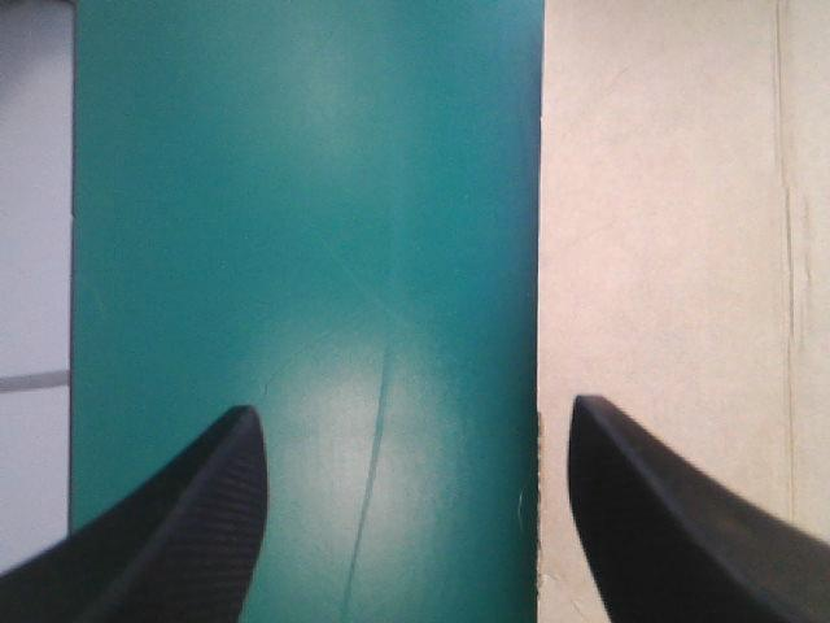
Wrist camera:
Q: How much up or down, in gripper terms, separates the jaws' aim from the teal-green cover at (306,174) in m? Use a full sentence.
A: Looking through the wrist camera, the vertical separation between the gripper's forward line and the teal-green cover at (306,174) is 0.003 metres up.
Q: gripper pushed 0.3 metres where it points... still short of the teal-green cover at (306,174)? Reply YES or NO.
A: NO
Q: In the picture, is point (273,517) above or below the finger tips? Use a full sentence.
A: In the picture, point (273,517) is below the finger tips.
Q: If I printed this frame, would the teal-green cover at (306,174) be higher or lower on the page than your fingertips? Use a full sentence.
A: The teal-green cover at (306,174) is higher in the frame.
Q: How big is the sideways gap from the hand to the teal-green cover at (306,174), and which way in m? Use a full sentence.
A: The lateral offset of the teal-green cover at (306,174) from the gripper fingertips is 0.054 metres left.
